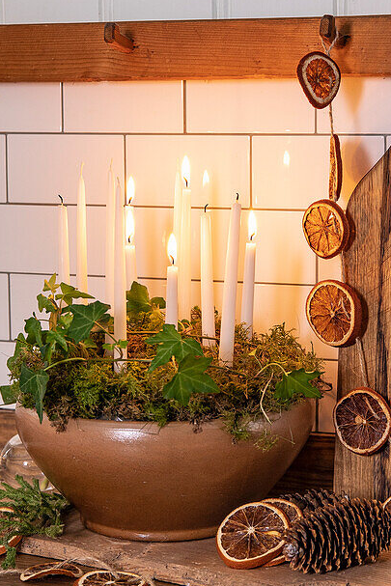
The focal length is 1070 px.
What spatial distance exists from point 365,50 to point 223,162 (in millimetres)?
215

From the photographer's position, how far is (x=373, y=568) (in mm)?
1007

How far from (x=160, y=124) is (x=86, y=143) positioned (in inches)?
4.1

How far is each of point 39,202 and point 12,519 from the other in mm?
428

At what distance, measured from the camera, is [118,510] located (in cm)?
107

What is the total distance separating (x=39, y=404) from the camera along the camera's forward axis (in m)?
1.06

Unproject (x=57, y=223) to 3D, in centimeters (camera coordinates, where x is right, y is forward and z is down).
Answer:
(-18, 136, -9)

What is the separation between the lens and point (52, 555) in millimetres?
1089

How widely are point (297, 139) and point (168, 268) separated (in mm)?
259

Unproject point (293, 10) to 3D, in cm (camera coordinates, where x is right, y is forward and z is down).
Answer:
(11, 122, -33)

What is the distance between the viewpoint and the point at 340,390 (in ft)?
3.88

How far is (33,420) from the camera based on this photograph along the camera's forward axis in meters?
1.08

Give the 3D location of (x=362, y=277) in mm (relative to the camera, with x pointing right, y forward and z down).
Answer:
(183, 1166, -17)

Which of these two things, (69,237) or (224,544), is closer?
(224,544)

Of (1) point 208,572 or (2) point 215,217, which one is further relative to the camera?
(2) point 215,217

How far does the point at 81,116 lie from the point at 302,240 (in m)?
0.32

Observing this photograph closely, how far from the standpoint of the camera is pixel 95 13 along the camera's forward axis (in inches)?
51.6

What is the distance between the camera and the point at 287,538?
39.3 inches

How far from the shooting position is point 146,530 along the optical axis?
1086 mm

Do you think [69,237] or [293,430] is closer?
[293,430]

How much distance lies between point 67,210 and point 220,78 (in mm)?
239
